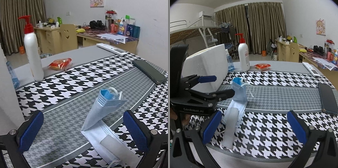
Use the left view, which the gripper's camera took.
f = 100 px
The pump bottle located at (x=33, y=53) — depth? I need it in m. The depth is 0.228 m.
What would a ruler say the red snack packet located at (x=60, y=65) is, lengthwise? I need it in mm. It comes to about 76 mm.
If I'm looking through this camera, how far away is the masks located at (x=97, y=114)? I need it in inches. The masks located at (x=97, y=114) sits about 5.2 in away.
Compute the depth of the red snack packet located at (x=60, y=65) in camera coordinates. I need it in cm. Estimated at 32.2 cm.
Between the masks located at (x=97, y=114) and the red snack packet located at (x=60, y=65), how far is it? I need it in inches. About 9.2 in.
